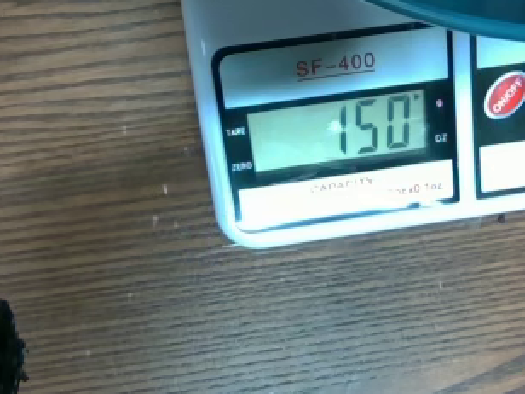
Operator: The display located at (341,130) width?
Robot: Something like 1.8 centimetres.
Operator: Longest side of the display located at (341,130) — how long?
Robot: Best guess, 5.2 centimetres.
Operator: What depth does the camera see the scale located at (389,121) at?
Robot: About 16.3 centimetres.
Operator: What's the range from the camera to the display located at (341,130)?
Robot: The depth is 16.2 centimetres.
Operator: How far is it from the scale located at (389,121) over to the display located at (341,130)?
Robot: Looks like 1.4 centimetres.
